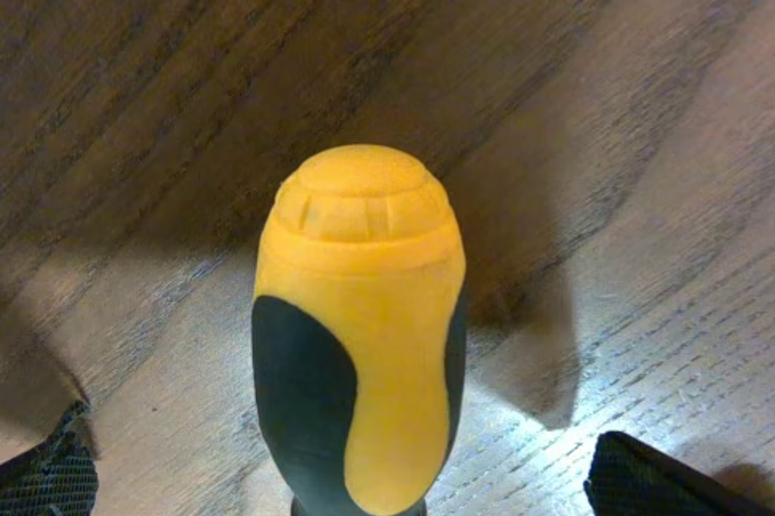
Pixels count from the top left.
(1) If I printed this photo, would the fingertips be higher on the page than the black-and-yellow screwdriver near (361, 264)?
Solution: no
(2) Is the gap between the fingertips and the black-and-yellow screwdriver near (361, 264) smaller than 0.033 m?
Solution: no
